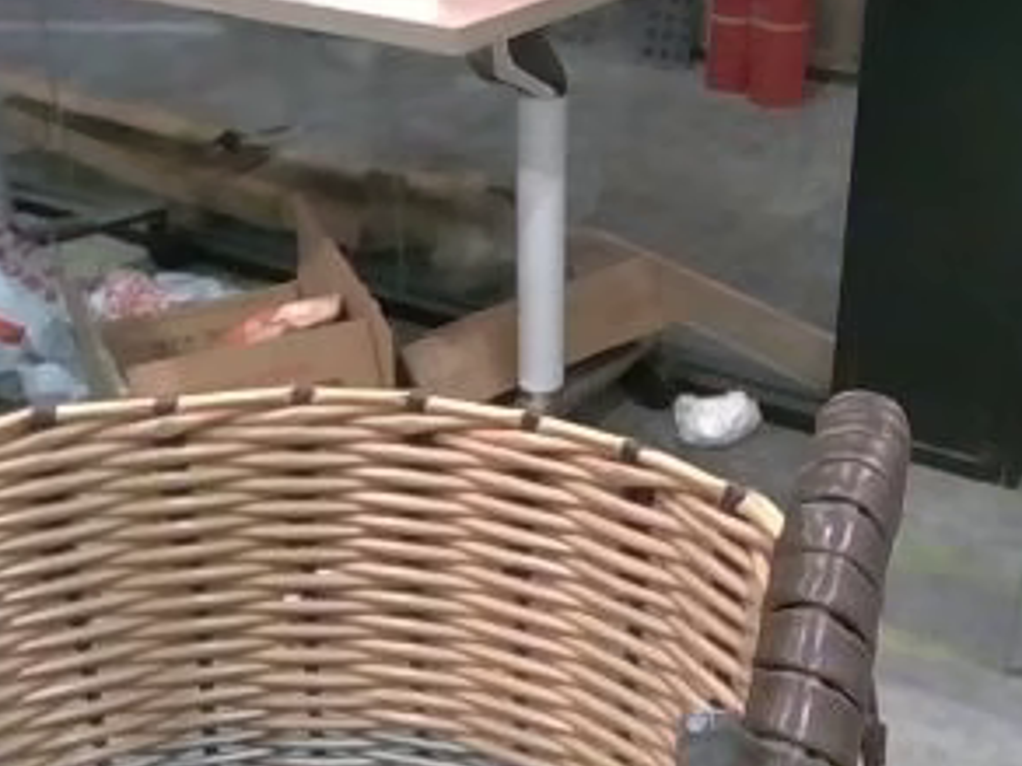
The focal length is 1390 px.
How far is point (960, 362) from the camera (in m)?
1.852
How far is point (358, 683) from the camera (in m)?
0.414
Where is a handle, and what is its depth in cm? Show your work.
Pixel: (813, 694)
Endpoints: (750, 692), (877, 717)
Span in pixels = sqrt((877 - 750)^2 + (717 - 692)^2) = 129 px
True span ≈ 1.4 cm
Depth = focal length * true span / span in pixels = 1390 * 1.4 / 129 = 15.1 cm
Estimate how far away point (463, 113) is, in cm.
221.9
